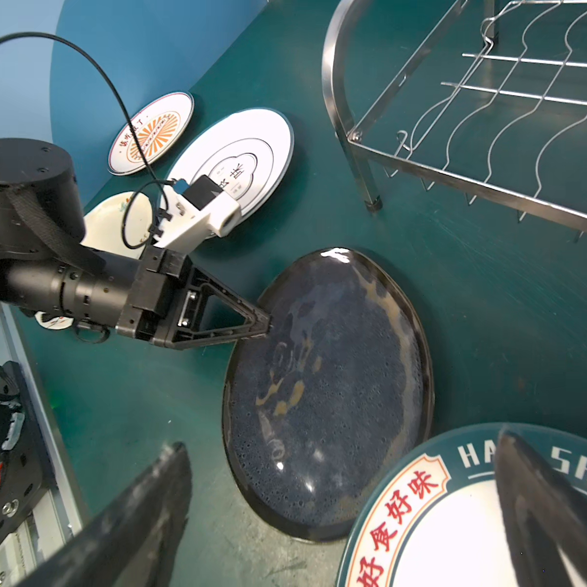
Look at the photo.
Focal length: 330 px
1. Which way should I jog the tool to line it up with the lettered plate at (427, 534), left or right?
right
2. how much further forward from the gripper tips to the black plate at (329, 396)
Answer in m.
around 0.129m
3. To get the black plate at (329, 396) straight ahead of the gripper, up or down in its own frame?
down
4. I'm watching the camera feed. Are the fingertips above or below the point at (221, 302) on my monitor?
below
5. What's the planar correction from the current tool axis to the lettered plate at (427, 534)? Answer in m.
0.055m right, 0.125m down
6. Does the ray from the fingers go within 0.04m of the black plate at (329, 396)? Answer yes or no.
no
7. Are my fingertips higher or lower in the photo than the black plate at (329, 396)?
lower
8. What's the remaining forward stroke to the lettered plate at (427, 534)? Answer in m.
around 0.047m
